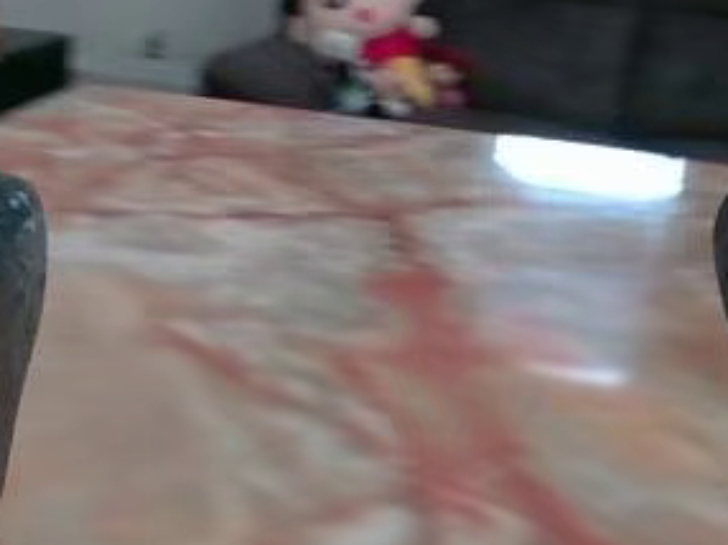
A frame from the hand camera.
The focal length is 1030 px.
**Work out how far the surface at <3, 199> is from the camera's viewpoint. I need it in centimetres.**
8.8

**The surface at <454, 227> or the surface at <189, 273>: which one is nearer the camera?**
surface at <189, 273>

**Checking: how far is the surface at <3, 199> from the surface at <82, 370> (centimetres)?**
35.1

